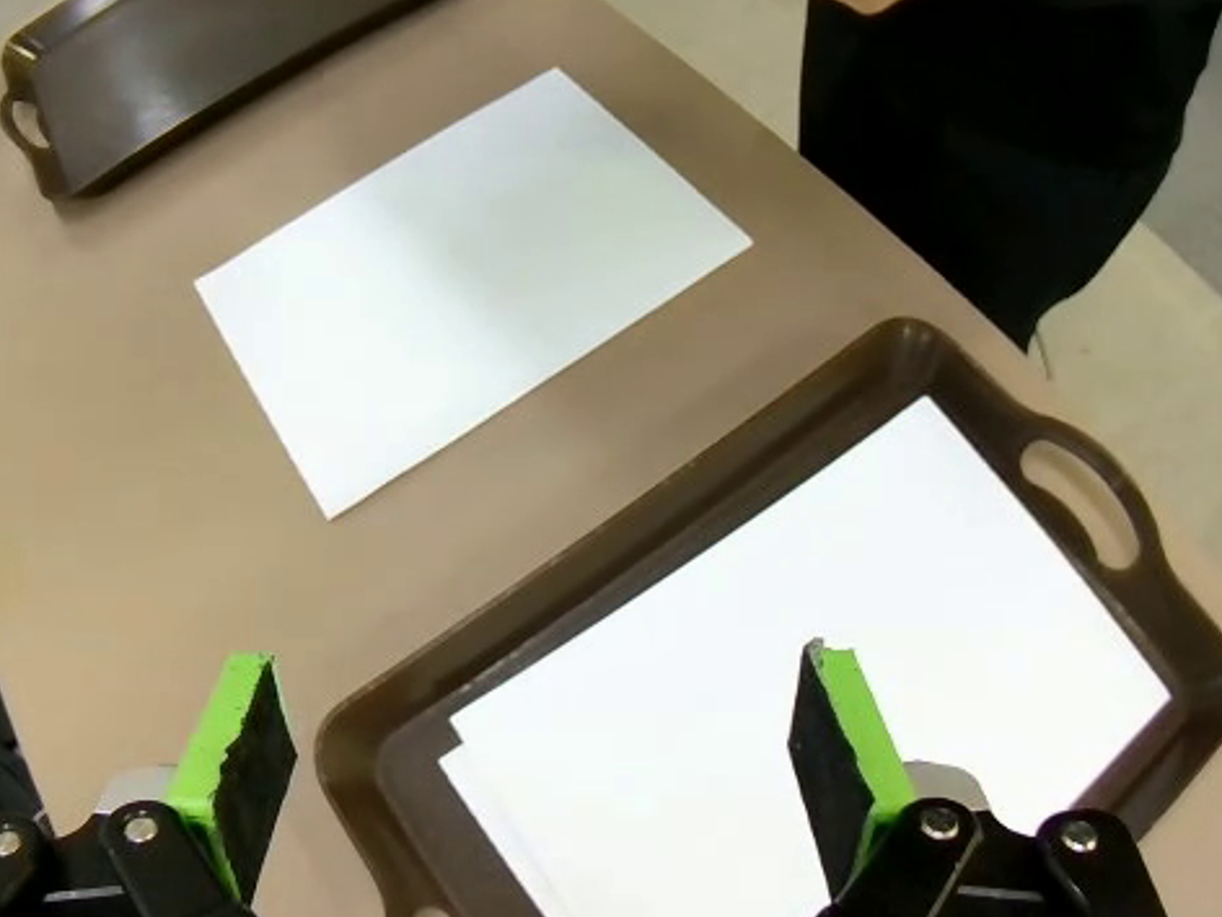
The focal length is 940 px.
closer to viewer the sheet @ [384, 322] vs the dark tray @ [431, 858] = the dark tray
